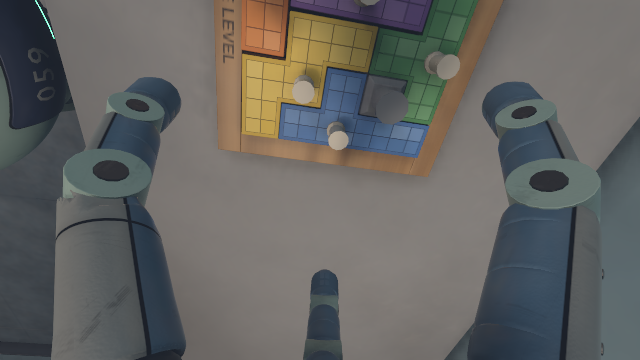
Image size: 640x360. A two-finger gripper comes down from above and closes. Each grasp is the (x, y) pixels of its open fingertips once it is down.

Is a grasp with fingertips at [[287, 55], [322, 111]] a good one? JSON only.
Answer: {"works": true}

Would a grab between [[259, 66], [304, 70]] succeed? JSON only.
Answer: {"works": false, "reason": "finger_hits_object"}

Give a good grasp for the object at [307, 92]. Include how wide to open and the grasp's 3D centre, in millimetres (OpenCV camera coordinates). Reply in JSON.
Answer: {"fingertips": [[281, 84], [324, 89]], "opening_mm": 41, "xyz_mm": [-16, -89, 254]}

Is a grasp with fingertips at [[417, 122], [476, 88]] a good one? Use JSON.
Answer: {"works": false, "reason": "misses"}

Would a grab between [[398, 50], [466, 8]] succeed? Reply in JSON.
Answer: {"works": false, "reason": "misses"}

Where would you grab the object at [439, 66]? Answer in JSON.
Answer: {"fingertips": [[426, 86], [449, 39]]}

